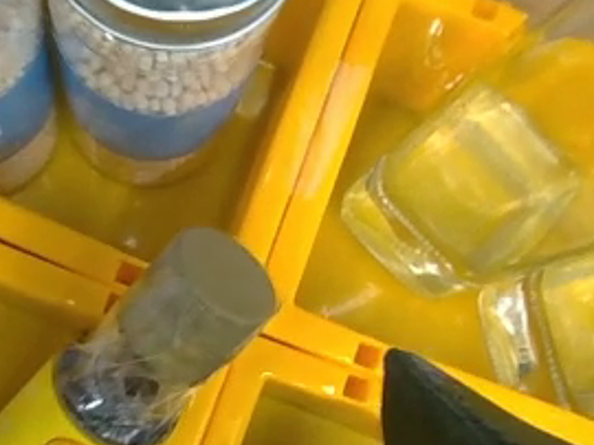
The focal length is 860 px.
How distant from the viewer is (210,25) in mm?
180

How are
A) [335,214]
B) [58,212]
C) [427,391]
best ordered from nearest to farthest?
1. [427,391]
2. [58,212]
3. [335,214]

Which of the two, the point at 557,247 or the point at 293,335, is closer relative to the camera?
the point at 293,335

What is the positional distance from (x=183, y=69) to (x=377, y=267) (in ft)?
0.494

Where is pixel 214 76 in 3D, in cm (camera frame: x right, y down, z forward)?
(-2.1, -3.6, 21.2)

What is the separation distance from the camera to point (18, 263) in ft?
0.748

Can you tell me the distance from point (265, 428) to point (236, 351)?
0.121 meters

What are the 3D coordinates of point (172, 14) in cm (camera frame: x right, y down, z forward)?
(-2.6, -4.2, 17.5)

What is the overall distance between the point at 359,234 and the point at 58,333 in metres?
0.116

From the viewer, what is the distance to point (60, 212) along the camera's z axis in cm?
30.7

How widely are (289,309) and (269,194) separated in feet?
0.108

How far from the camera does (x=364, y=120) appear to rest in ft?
1.098

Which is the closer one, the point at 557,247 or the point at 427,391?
the point at 427,391

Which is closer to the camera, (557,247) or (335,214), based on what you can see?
(557,247)

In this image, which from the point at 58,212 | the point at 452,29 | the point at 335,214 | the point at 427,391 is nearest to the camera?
the point at 427,391

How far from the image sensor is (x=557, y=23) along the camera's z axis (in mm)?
181

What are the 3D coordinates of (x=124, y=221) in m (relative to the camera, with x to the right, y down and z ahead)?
(-0.064, 0.000, 0.312)

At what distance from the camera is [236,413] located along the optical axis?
0.768 feet

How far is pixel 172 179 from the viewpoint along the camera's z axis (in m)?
0.309

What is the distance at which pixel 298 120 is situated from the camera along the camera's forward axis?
0.830 feet

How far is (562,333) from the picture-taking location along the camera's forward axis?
293 millimetres

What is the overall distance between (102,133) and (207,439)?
0.097 meters

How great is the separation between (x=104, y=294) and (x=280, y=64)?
0.123m
